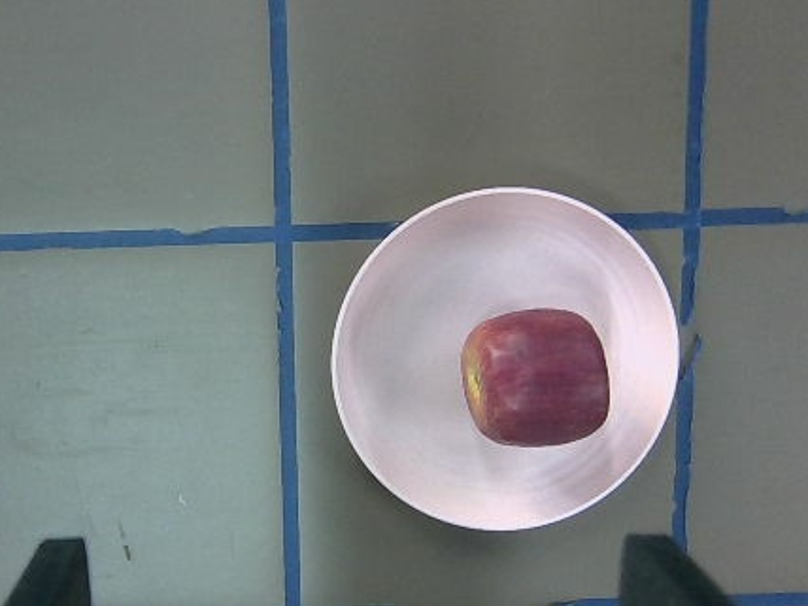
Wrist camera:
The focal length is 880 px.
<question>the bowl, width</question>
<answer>My estimate is 194 mm.</answer>
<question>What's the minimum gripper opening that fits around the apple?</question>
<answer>Roughly 74 mm.</answer>
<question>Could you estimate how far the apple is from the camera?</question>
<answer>Roughly 446 mm from the viewpoint.</answer>
